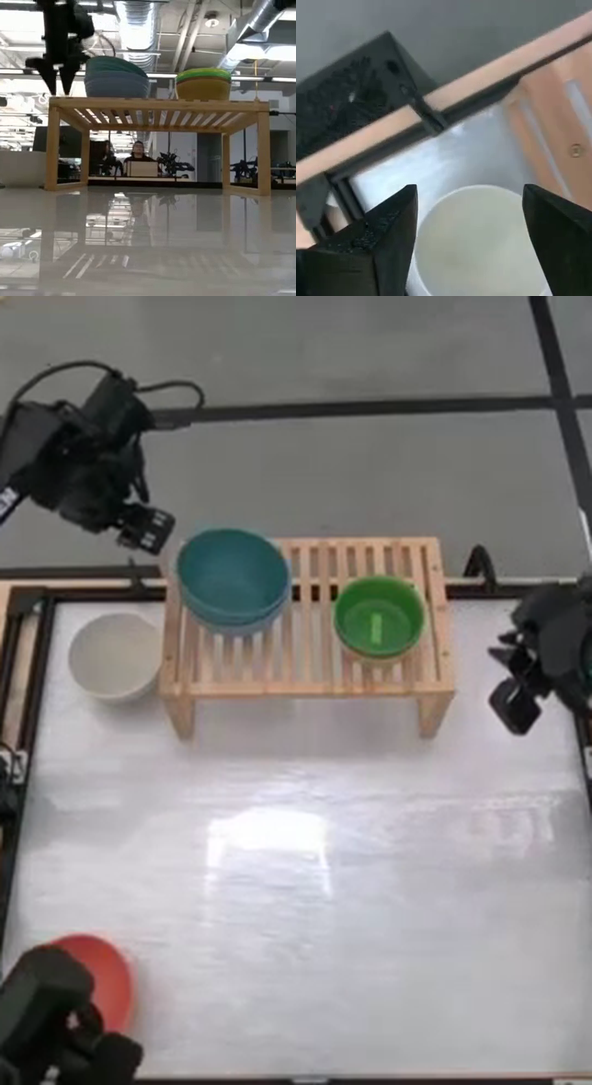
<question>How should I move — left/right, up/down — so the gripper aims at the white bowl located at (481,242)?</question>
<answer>0.035 metres right / 0.180 metres down</answer>
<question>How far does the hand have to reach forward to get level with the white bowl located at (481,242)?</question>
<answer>0.191 metres</answer>
